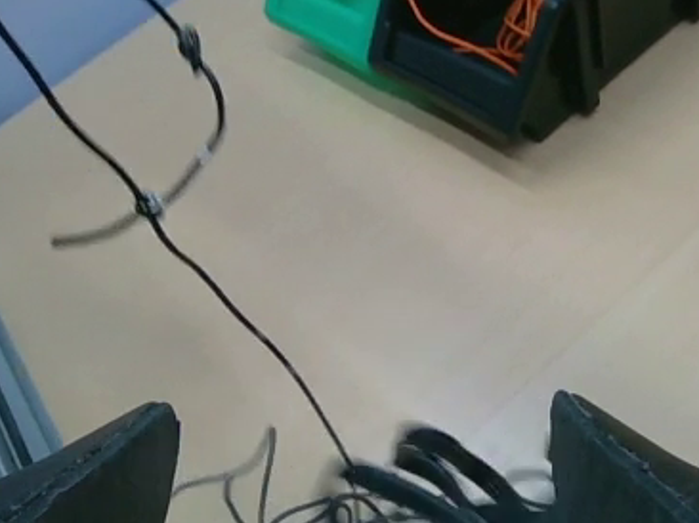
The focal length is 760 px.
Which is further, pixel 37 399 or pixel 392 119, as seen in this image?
pixel 392 119

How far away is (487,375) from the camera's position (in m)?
0.319

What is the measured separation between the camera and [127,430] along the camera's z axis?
0.405 ft

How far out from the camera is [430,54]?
40.6 centimetres

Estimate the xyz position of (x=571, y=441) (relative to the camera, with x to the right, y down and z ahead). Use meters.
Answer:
(0.039, 0.031, 0.128)

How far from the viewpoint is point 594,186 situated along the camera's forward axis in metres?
0.366

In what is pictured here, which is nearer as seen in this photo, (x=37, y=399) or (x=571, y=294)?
(x=571, y=294)

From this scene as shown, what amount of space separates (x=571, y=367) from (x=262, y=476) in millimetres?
141

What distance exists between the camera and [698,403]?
0.910 feet

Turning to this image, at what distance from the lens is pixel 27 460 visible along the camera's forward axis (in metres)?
0.382

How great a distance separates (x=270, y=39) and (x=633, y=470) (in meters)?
0.517

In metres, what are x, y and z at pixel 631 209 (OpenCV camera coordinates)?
(0.132, -0.024, 0.349)

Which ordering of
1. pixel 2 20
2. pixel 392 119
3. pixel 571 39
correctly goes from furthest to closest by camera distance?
pixel 2 20, pixel 392 119, pixel 571 39

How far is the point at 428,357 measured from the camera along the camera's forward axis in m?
0.336

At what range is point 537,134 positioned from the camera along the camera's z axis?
392mm

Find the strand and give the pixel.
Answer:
(178, 247)

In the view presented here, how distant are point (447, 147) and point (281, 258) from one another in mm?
110

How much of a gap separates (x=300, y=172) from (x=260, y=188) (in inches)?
1.02
